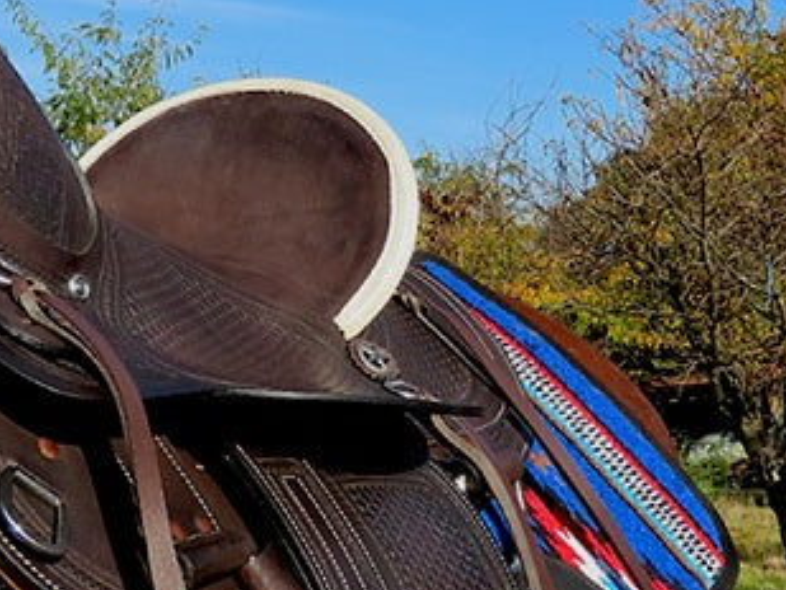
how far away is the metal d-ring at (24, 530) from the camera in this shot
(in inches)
The metal d-ring at (24, 530) appears at a camera distance of 49.5 in.
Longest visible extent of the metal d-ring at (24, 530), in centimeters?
The overall length of the metal d-ring at (24, 530) works out to 5.8 cm.
